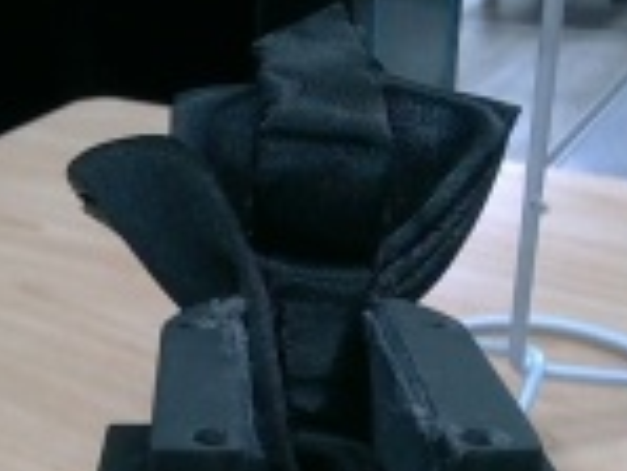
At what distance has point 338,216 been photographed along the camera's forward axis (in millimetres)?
125

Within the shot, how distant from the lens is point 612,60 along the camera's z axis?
2934 mm

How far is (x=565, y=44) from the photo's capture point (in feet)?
10.314

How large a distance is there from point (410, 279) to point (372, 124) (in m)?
0.023

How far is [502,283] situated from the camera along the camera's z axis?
42.3 centimetres

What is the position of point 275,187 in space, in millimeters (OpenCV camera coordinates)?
(-5, -6, 124)

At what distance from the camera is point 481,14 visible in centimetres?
354.1

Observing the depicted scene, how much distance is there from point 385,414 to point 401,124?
0.058 meters

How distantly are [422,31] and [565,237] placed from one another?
59.15 inches

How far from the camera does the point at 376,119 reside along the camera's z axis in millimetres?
127

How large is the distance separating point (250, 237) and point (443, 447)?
0.056m

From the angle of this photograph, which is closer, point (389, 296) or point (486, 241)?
point (389, 296)

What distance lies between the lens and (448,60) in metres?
2.108

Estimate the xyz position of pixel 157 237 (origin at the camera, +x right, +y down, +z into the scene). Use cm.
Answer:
(-2.2, 0.0, 12.8)

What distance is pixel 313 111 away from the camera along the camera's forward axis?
12.6cm

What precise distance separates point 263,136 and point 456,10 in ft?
6.441

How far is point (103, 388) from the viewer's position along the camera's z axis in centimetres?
35.4

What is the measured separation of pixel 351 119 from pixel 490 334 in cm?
27.3

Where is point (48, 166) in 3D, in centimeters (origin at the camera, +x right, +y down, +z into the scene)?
(-16.7, -4.3, 57.0)
